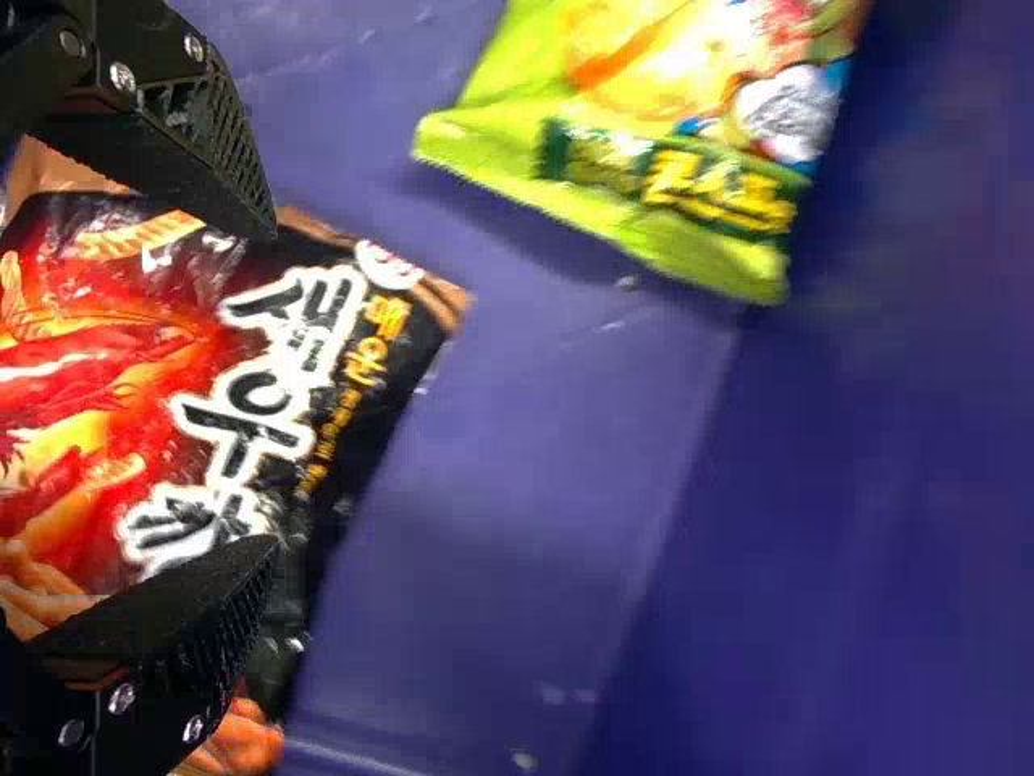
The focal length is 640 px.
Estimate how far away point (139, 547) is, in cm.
21.4
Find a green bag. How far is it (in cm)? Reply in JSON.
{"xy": [661, 147], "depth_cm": 25.3}
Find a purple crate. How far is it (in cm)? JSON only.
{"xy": [517, 487], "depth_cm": 28.8}
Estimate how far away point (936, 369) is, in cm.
19.1
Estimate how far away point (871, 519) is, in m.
0.19
